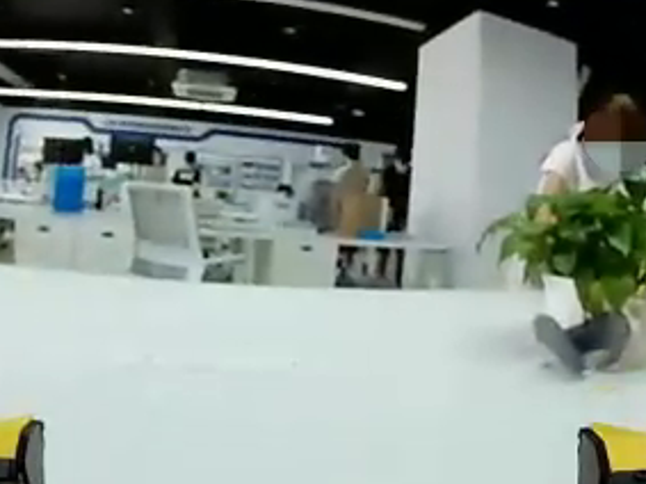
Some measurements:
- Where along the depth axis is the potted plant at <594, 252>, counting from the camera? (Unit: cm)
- 70.2 cm
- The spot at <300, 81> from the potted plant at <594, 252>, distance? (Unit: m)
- 4.909 m
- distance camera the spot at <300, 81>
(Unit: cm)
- 520.4 cm
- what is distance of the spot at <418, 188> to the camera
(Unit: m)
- 3.832 m
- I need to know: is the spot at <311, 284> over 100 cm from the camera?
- yep
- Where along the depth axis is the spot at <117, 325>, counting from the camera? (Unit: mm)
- 744 mm
